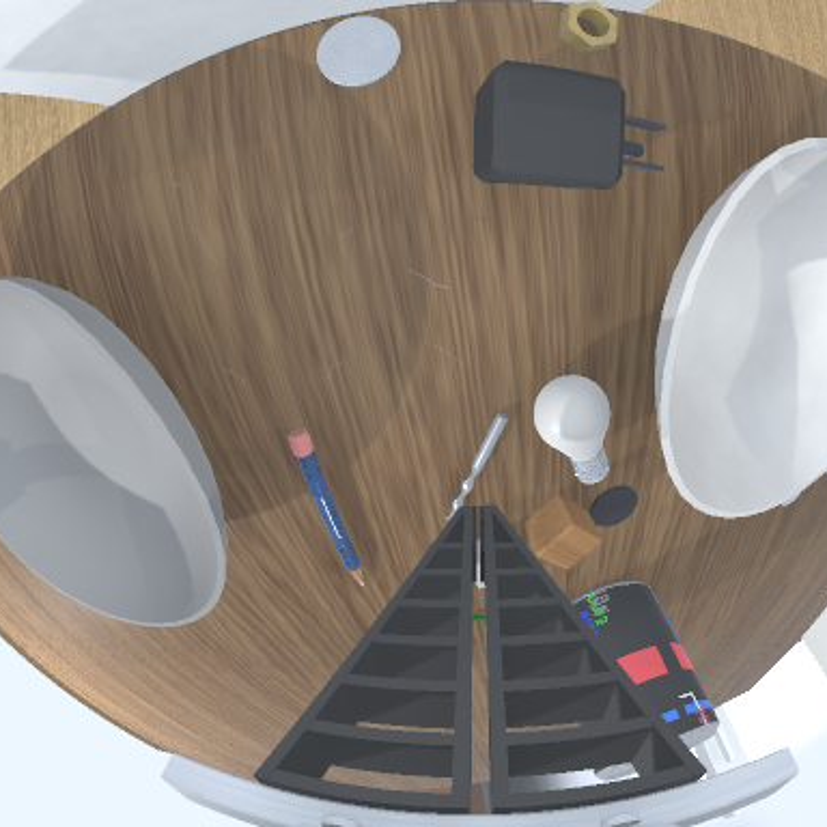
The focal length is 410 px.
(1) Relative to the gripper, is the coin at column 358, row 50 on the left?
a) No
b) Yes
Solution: b
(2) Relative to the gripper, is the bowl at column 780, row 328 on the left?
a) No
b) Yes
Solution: a
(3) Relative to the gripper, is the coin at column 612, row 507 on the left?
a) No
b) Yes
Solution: a
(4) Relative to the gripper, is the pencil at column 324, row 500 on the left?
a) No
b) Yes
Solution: b
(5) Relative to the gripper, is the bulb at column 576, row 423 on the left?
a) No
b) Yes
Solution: a
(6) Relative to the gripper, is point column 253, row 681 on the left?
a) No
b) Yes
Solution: b
